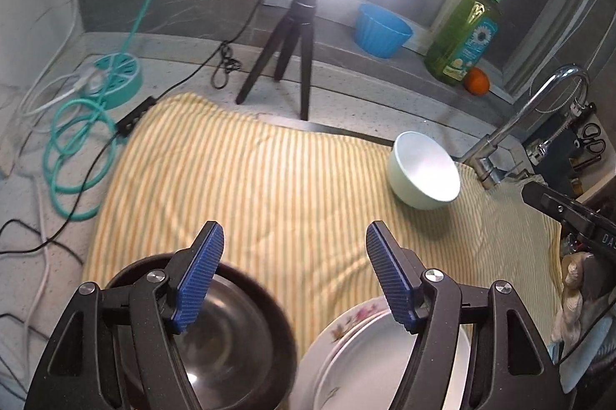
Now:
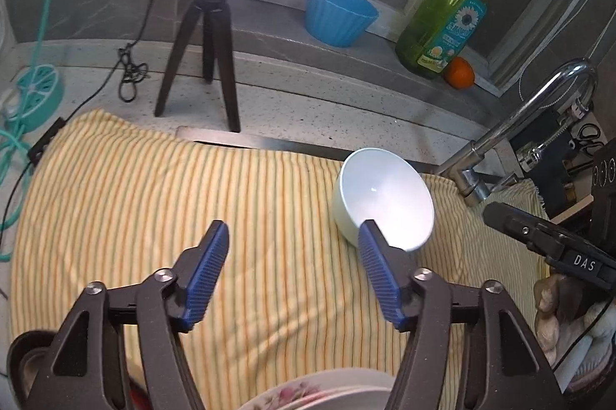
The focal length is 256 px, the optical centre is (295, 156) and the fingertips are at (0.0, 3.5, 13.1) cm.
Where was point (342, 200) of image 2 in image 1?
[398, 163]
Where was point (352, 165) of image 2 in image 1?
[402, 142]
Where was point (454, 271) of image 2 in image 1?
[476, 237]
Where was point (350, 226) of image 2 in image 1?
[404, 184]
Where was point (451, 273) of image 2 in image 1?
[474, 239]
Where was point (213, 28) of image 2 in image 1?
[300, 37]
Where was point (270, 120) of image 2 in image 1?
[329, 113]
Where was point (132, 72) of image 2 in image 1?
[228, 64]
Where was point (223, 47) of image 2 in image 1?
[307, 53]
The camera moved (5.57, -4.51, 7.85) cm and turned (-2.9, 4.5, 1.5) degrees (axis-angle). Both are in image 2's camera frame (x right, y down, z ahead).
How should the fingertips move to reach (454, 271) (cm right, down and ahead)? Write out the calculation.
Match in image 1: (476, 237)
Lens distortion: too large to triangulate
Estimated depth ~ 25.7 cm
Right of the camera ~ 20.2 cm
Down from the camera ~ 14.6 cm
Offset = (right, down, depth) - fingertips = (20.2, 14.6, 25.7) - (0.0, 3.5, 13.1) = (20.2, 11.1, 12.6) cm
Would the fingertips close on that exact spot? no
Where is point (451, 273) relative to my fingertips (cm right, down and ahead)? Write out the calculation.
Match in image 1: (474, 239)
Lens distortion: too large to triangulate
Estimated depth ~ 25.4 cm
Right of the camera ~ 19.6 cm
Down from the camera ~ 14.7 cm
Offset = (right, down, depth) - fingertips = (19.6, 14.7, 25.4) - (0.0, 3.5, 13.1) = (19.6, 11.2, 12.3) cm
Would the fingertips close on that exact spot? no
